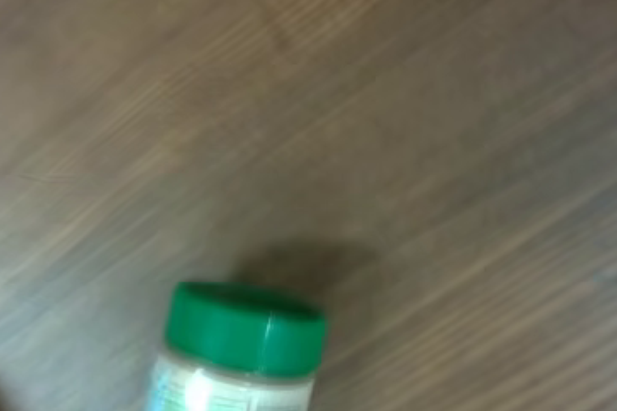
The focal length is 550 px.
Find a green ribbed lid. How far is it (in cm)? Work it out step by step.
Location: (242, 326)
Endpoints: (171, 314), (323, 343)
Span in pixels = √((323 − 171)² + (343 − 314)²) = 155 px
Actual span ≈ 6.2 cm
Distance from the camera = focal length × actual span / span in pixels = 550 × 6.2 / 155 = 22.0 cm
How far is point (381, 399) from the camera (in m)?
0.262
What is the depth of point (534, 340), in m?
0.248
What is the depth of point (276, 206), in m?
0.264
